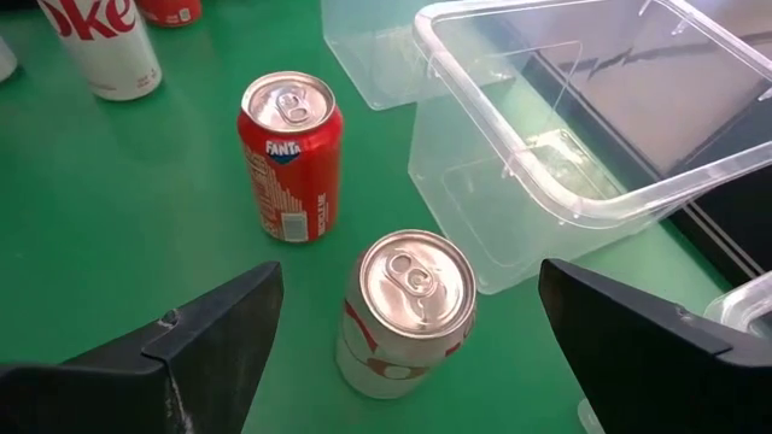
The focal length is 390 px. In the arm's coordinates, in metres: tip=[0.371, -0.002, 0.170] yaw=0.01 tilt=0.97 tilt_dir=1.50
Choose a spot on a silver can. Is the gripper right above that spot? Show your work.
Silver can: at (404, 310)
Spot straight below the gripper: (387, 366)
Gap right in the image ≈ 0.004 m
Gap up in the image ≈ 0.019 m
Image right, in the arm's axes = (cos(yaw), sin(yaw)) = (cos(0.01), sin(0.01)) = (1.000, 0.010)
Image up, in the arm's axes = (-sin(yaw), cos(yaw)) = (-0.010, 1.000)
Move = gap right × image right + gap up × image up = 0.004 × (1.000, 0.010) + 0.019 × (-0.010, 1.000) = (0.004, 0.019) m
Goal = tip + move = (0.371, -0.002) + (0.004, 0.019) = (0.375, 0.017) m
Length of the move = √(0.004² + 0.019²) = 0.019 m
Lined up (within 0.02 m)? 0.019 < 0.02, so yes
